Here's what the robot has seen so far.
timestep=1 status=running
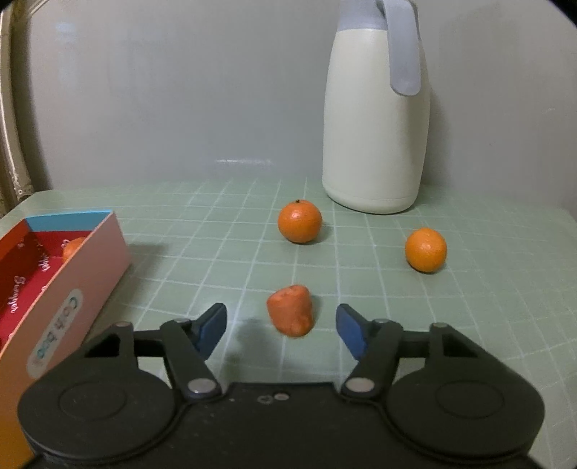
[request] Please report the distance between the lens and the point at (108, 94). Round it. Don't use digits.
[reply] Thirty-eight centimetres.
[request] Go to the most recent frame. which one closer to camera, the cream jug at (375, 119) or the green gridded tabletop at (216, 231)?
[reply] The cream jug.
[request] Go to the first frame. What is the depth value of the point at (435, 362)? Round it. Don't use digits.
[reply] Six centimetres.
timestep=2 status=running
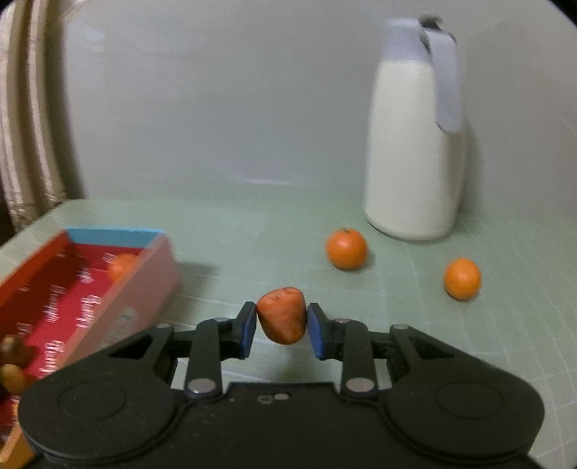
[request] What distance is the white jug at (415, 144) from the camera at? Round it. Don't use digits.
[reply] Twenty-four centimetres.
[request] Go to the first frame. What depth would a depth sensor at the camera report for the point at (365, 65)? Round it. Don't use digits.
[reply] Twenty-one centimetres.
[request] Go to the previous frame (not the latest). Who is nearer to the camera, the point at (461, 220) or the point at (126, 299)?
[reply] The point at (126, 299).
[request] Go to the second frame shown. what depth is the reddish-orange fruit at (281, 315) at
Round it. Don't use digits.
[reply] Twelve centimetres.
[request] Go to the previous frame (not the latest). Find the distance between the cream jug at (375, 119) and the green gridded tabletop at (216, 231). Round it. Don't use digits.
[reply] Twenty centimetres.
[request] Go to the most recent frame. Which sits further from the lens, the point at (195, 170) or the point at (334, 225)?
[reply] The point at (195, 170).
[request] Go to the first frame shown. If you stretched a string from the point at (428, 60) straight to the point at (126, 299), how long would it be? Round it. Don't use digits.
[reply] Forty-eight centimetres.
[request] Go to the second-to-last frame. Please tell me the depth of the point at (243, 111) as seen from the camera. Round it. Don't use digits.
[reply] Thirty-eight centimetres.
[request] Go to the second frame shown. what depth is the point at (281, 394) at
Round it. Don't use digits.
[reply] Six centimetres.
